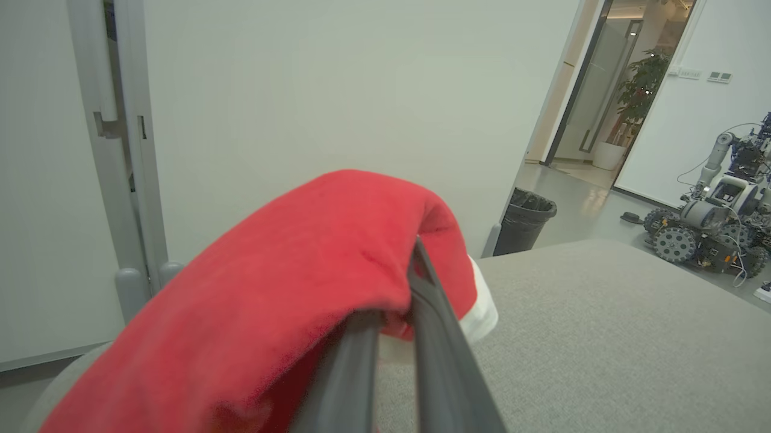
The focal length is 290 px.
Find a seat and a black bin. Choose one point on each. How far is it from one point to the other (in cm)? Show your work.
Seat: at (602, 336), depth ~ 35.2 cm
Black bin: at (524, 220), depth ~ 104.3 cm
Gap in the image plane ~ 26.6 cm
Depth gap = 104.3 - 35.2 = 69.1 cm
Straight-line distance = sqrt(gap in the image plane**2 + depth gap**2) = sqrt(26.6**2 + 69.1**2) = 74.0 cm
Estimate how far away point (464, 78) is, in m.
0.71
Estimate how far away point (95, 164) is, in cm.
43.5
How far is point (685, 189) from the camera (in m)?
2.52
